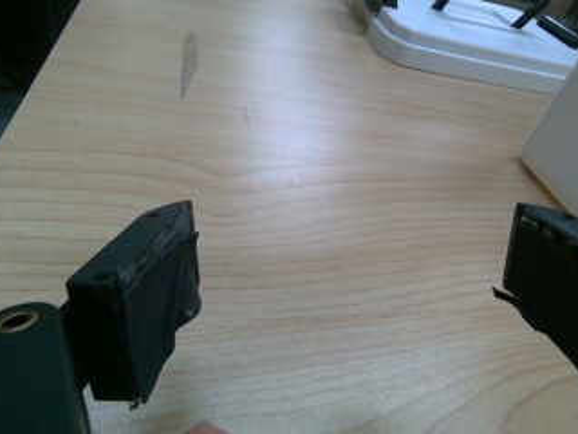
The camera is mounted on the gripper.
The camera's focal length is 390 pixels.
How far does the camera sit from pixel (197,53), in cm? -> 25.1 centimeters
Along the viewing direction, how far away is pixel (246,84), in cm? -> 23.7 centimeters
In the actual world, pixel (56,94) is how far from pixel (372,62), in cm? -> 22.0 centimeters
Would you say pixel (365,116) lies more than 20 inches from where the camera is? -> No
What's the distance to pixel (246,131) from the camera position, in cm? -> 20.1 centimeters
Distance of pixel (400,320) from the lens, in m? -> 0.137 meters
